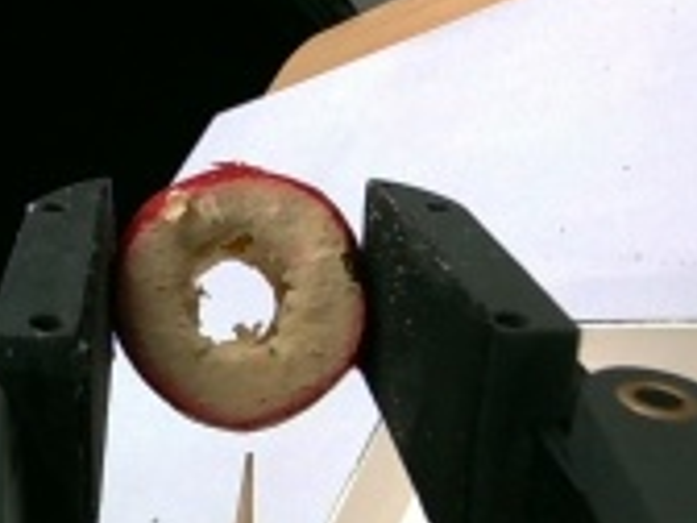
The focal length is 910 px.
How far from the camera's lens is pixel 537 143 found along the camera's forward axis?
355 mm

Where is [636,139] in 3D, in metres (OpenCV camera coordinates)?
(0.092, -0.041, 0.318)

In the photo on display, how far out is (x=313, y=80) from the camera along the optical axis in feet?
1.836

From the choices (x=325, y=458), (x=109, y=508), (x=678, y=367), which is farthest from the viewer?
(x=109, y=508)

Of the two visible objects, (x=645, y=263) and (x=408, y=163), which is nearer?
(x=645, y=263)

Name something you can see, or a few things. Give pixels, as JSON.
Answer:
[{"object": "cored fruit ring", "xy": [242, 296]}]

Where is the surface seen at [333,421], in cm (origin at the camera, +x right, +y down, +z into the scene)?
(-0.7, 5.6, 32.6)

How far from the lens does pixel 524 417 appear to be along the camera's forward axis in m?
0.076

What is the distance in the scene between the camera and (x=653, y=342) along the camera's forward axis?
0.238 meters

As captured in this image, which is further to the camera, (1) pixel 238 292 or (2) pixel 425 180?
(1) pixel 238 292

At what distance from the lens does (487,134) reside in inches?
15.09

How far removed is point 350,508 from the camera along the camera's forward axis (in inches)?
10.49

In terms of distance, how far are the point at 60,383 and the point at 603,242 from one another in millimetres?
249

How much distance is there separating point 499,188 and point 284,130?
8.37 inches

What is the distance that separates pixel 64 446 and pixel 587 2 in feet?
1.218

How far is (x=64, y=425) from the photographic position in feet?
0.225

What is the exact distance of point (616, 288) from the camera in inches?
11.07

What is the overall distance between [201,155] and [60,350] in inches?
21.88
